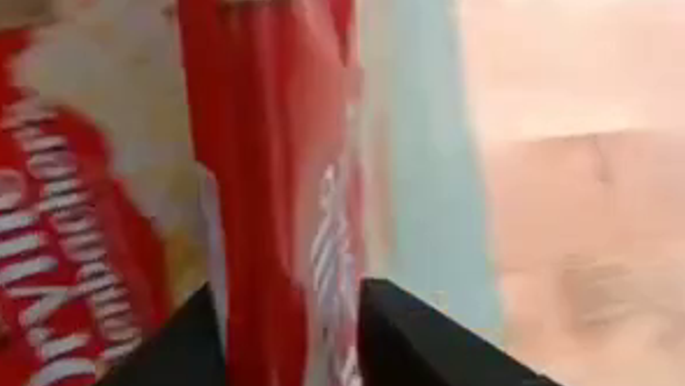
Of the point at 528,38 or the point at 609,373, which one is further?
the point at 609,373

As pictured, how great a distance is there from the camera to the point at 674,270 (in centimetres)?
34.3

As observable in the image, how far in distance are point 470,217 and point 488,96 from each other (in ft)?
0.14

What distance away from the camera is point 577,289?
0.995 ft

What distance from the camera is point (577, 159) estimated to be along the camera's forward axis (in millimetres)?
298

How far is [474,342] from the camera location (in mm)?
87

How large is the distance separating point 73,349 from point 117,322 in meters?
0.01

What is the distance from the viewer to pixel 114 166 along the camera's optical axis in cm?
14.2

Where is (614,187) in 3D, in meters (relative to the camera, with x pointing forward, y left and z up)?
(0.313, -0.105, 0.002)

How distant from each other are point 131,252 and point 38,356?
0.087 ft

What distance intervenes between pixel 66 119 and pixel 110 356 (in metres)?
0.05

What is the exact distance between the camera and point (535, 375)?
3.12 inches

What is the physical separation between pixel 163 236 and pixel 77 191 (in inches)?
0.79

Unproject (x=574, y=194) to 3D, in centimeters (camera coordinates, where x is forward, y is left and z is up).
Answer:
(29.8, -8.6, -0.1)

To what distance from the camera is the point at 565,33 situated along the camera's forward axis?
289mm

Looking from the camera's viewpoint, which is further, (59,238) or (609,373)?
(609,373)

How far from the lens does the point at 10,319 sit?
13.2 cm

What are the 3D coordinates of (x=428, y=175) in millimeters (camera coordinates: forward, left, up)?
(251, -27, 6)

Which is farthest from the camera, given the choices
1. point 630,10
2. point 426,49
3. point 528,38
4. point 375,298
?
point 630,10

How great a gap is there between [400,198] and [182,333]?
16.4cm

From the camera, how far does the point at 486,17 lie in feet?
0.86

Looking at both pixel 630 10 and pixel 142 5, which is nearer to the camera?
pixel 142 5

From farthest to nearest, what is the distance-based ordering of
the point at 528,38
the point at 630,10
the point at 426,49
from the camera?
1. the point at 630,10
2. the point at 528,38
3. the point at 426,49
